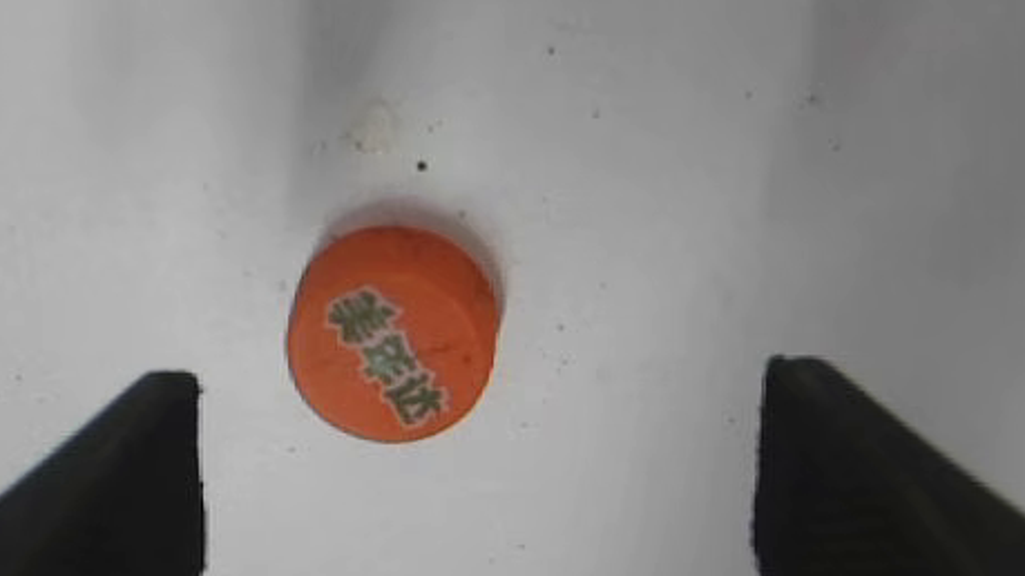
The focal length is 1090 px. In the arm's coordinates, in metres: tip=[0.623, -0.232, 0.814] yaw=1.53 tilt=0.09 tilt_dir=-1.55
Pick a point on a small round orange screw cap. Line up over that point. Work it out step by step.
Small round orange screw cap: at (391, 333)
Going straight down, the gripper lands at: (495, 344)
Error right in the picture: about -0.013 m
Error up in the picture: about 0.002 m
Picture right, in the arm's axes = (cos(yaw), sin(yaw)) = (cos(1.53), sin(1.53)) = (0.041, 0.999)
Picture up, in the arm's axes = (-sin(yaw), cos(yaw)) = (-0.999, 0.041)
Move = error right * picture right + error up * picture up = -0.013 * (0.041, 0.999) + 0.002 * (-0.999, 0.041) = (-0.003, -0.013) m
Goal = tip + move = (0.623, -0.232) + (-0.003, -0.013) = (0.620, -0.245) m
Distance to move = sqrt((-0.003)^2 + (-0.013)^2) = 0.013 m
Lined up to begin with (within 0.02 m)? 0.013 < 0.02, so yes
